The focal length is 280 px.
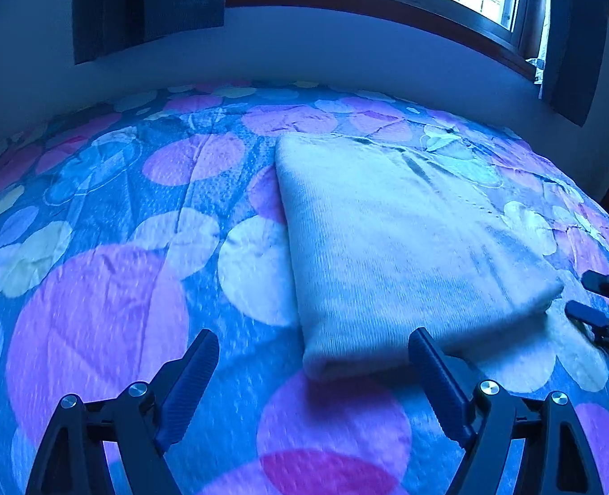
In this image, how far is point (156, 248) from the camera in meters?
0.198

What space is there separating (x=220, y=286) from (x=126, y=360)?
0.265ft

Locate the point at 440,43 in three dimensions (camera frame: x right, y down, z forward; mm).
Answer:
(378, -588, 551)

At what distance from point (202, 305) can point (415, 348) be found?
12.9cm

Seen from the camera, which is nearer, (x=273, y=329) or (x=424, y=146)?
(x=273, y=329)

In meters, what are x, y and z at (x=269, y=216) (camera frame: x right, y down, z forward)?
(-0.031, -0.027, 0.238)

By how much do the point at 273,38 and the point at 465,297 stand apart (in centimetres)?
67.8

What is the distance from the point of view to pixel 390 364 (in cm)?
13.4

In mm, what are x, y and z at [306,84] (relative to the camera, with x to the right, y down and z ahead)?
(1, -401, 592)

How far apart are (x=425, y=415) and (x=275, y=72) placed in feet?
2.356

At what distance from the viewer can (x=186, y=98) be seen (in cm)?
48.1

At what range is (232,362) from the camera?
13.9 cm

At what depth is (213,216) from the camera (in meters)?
0.232

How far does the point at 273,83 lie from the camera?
57.0 cm

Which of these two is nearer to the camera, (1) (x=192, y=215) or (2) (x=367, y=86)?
(1) (x=192, y=215)

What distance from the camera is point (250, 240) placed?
21.5 cm

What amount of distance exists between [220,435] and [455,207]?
0.840 feet

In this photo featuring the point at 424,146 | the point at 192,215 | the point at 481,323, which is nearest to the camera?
the point at 481,323

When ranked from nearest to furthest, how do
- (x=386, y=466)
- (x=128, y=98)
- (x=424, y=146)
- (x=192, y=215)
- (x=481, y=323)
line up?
1. (x=386, y=466)
2. (x=481, y=323)
3. (x=192, y=215)
4. (x=424, y=146)
5. (x=128, y=98)

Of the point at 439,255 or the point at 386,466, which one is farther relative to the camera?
the point at 439,255

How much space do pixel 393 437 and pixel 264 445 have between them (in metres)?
0.064

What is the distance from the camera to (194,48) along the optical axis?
1.630 feet

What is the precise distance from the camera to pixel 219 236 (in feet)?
0.702
